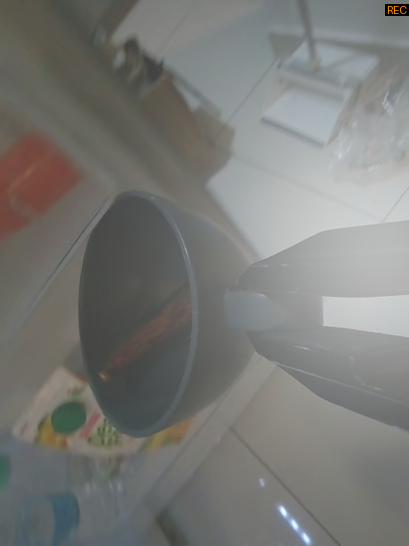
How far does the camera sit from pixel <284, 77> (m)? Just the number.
0.818
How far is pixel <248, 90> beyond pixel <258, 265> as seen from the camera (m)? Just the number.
0.801
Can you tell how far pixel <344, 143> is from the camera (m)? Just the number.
0.743
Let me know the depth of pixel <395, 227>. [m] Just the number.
0.061
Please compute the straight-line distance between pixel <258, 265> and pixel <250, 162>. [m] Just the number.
0.827
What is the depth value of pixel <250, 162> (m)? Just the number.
0.856
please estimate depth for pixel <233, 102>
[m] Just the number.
0.897
